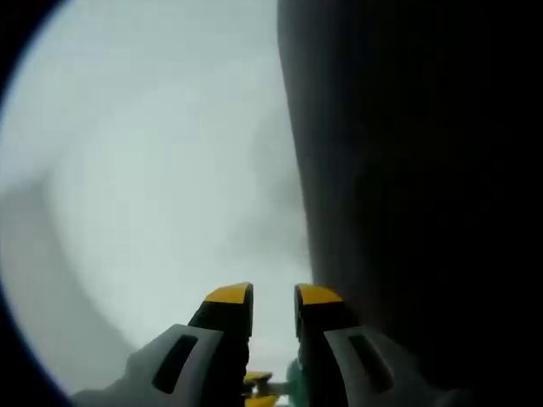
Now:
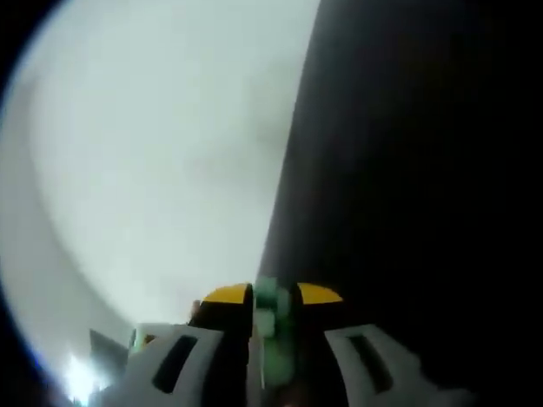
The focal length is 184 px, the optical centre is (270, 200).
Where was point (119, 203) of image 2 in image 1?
[162, 281]
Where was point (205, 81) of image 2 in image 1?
[214, 145]
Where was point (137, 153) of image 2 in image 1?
[169, 230]
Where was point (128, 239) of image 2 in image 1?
[179, 313]
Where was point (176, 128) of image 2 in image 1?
[201, 199]
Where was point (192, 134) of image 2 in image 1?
[219, 200]
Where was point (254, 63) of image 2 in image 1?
[254, 115]
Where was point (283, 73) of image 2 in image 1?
[285, 114]
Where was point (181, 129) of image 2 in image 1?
[206, 199]
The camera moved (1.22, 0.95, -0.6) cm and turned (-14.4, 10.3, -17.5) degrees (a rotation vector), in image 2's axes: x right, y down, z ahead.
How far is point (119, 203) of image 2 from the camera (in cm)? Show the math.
Match in image 1: (162, 281)
Lens distortion: too large to triangulate
Depth by eye ≈ 50.5 cm
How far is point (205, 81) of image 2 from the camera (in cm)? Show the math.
Match in image 1: (214, 145)
Lens distortion: too large to triangulate
Depth by eye ≈ 34.9 cm
